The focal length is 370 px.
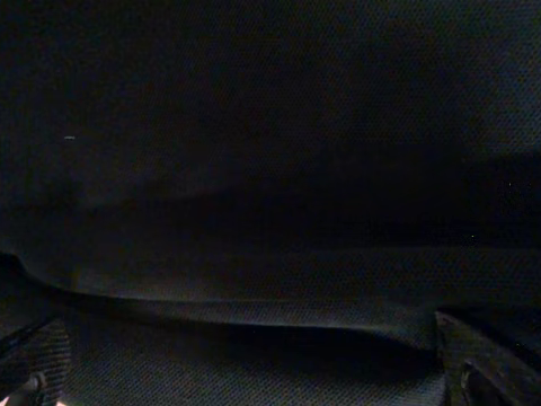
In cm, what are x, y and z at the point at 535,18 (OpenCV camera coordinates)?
(5.4, -3.8, 7.9)

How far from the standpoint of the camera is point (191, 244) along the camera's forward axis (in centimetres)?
11.0

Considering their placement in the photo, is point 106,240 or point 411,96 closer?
point 411,96

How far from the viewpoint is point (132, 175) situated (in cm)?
11.1

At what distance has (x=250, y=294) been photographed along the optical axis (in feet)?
0.350

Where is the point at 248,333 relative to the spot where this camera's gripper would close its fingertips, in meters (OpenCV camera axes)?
(0.001, 0.005, 0.016)

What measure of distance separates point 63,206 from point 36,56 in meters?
0.049

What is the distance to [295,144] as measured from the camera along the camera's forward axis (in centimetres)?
9.7

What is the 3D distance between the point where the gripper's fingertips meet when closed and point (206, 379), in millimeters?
24

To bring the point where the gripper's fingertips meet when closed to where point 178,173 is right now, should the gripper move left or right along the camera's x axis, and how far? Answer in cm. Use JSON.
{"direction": "left", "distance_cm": 2.0}

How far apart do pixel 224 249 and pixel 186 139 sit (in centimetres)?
3.4

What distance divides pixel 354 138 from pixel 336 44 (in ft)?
0.075

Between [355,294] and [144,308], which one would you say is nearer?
[355,294]

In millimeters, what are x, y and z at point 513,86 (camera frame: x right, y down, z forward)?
(52, -25, 82)

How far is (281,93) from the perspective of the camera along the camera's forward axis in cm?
9.5

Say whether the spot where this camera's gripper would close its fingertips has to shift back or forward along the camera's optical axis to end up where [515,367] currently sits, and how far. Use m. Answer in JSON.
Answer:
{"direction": "back", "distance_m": 0.024}

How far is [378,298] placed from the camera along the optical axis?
0.096 meters

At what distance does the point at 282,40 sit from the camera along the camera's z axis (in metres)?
0.090

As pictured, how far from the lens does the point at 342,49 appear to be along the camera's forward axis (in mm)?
88

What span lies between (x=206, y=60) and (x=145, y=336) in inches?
3.39

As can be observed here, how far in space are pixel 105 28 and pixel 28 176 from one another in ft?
0.197

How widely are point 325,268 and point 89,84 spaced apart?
8.8 centimetres

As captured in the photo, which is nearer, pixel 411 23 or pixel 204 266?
pixel 411 23

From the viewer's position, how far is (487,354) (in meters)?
0.077

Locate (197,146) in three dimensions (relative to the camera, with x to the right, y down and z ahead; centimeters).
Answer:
(-2.1, -1.6, 10.4)
